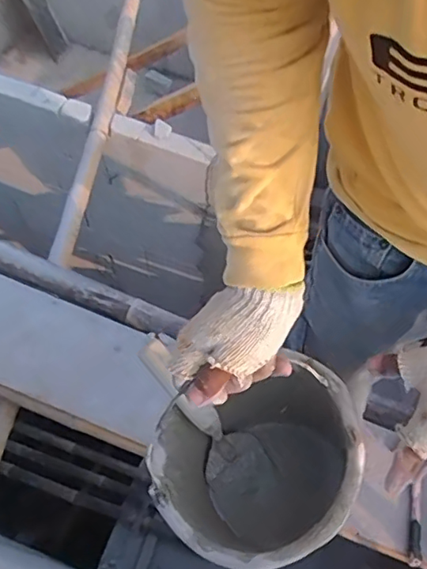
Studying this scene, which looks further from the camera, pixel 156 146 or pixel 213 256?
pixel 213 256

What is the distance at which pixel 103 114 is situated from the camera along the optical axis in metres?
1.724

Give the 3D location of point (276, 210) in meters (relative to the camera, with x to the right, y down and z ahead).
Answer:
(0.047, -0.054, 0.418)

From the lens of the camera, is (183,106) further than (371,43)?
Yes

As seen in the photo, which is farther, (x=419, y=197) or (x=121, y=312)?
(x=121, y=312)

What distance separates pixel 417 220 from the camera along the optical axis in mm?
477

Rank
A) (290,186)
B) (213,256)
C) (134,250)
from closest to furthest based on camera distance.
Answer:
(290,186) → (213,256) → (134,250)

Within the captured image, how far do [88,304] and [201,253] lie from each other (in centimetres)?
79.4

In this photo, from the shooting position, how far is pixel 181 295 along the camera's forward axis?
2355 mm

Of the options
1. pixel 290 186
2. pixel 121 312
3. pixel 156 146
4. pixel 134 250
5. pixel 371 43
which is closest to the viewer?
pixel 371 43

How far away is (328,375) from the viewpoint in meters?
0.578

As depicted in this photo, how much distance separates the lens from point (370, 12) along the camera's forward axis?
0.267 m

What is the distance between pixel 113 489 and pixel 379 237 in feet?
7.758

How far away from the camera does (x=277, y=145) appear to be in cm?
41.0

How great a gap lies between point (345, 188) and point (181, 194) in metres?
1.279

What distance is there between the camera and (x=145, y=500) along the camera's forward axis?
98.96 inches

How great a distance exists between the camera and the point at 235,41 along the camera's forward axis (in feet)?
1.230

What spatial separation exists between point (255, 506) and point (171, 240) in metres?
1.534

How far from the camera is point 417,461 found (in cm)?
50.2

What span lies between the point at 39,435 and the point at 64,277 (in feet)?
4.961

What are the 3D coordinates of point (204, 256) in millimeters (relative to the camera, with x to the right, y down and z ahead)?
(-33, -100, 2078)

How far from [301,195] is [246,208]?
4.4 centimetres

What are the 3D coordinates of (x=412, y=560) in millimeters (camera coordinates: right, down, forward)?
(395, 549, 1051)
